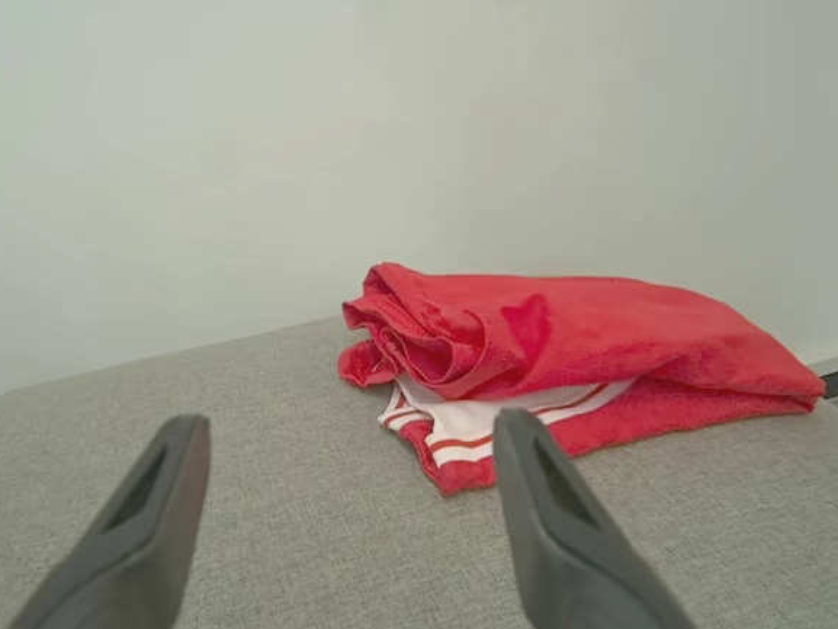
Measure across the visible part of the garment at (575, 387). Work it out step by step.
Actual size ≈ 23.8 cm
Endpoints: (341, 373), (815, 403)
Size in the image = √((815 − 341)² + (403 − 373)²) = 475 px
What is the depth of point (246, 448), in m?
0.341
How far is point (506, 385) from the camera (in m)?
0.318
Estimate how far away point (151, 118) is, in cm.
56.6
